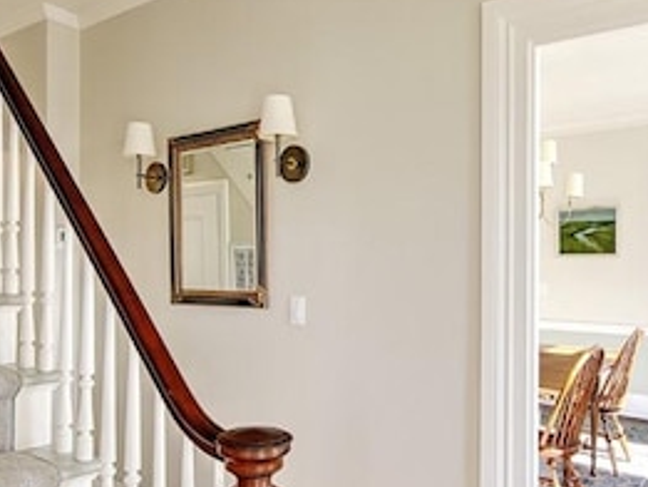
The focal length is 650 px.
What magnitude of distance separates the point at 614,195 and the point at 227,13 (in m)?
3.85

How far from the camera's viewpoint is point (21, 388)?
1.72 m

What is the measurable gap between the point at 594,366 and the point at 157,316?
7.17 feet

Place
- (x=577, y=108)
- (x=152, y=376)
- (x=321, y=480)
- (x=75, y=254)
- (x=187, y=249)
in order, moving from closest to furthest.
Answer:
(x=152, y=376), (x=75, y=254), (x=321, y=480), (x=187, y=249), (x=577, y=108)

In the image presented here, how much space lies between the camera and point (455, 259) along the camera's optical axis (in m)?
2.12

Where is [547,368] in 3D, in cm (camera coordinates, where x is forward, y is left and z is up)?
(381, -133, -75)

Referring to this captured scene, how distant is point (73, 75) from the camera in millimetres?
3487

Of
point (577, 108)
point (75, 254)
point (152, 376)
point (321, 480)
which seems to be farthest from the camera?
point (577, 108)

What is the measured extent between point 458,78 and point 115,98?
6.26 ft

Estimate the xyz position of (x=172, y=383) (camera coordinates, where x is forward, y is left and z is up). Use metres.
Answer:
(1.42, 0.33, -0.31)

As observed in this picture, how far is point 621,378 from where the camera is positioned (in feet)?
13.0

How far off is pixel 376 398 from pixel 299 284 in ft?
1.77

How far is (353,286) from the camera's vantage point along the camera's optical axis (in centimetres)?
238

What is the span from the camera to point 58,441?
171cm

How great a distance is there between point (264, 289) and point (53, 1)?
192cm

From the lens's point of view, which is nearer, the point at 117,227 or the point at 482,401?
the point at 482,401

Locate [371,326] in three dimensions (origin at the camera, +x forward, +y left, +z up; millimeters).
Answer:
(2335, -173, -304)

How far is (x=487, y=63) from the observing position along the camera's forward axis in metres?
2.03

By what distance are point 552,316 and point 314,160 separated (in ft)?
12.9

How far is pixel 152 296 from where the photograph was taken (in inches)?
124

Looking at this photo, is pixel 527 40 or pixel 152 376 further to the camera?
pixel 527 40

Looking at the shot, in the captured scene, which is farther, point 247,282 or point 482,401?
point 247,282

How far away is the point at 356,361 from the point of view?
2.37m
